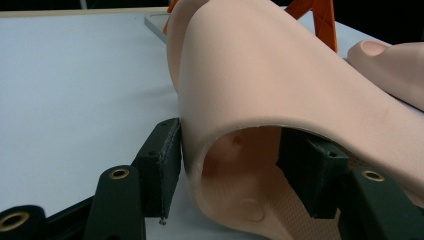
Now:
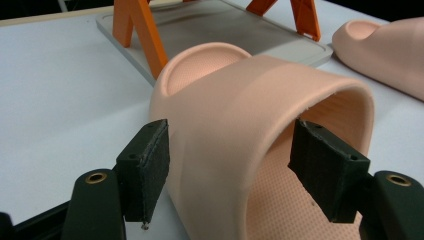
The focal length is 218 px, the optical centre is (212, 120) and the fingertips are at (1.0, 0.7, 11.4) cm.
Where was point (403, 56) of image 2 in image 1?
[408, 73]
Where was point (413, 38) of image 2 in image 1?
[417, 59]
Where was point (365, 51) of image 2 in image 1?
[376, 66]
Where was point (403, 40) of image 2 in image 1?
[408, 59]
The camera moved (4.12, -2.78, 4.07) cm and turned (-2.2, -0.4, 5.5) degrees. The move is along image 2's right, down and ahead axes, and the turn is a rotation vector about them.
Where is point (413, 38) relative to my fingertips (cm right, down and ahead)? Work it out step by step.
In image 1: (417, 59)
Lens distortion: small
Without the rotation = (417, 59) rotated by (2.2, 0.4, -5.5) degrees = (415, 30)
Parallax in y = 30 - 38 = -8 px, too small to triangulate
Depth ~ 22.9 cm
Right of the camera ~ 21.4 cm
Down from the camera ~ -8.7 cm
From the fingertips = (right, down, depth) - fingertips = (21.4, -8.7, 22.9) - (1.0, 0.7, 11.4) = (20.4, -9.4, 11.5) cm
Between the fingers? no
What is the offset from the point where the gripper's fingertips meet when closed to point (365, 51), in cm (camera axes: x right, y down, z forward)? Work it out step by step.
In image 1: (376, 66)
Lens distortion: small, but the point shifts too little to triangulate reliably
Depth ~ 26.1 cm
Right of the camera ~ 18.6 cm
Down from the camera ~ -8.3 cm
From the fingertips = (right, down, depth) - fingertips = (18.6, -8.3, 26.1) - (1.0, 0.7, 11.4) = (17.6, -9.0, 14.7) cm
Between the fingers? no
